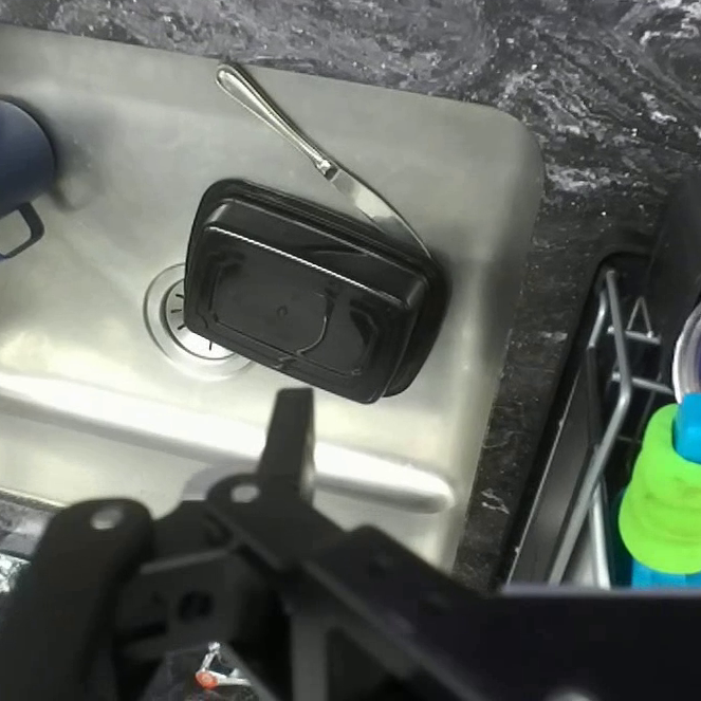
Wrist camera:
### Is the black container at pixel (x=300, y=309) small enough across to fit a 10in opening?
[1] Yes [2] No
1

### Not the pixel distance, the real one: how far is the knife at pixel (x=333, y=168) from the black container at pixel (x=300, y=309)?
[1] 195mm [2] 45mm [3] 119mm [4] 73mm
3

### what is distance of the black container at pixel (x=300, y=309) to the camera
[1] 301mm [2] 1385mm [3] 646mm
3

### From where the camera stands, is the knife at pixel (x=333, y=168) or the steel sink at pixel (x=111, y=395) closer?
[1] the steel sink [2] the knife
2

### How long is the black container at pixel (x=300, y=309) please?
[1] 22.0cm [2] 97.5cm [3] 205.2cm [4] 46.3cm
1

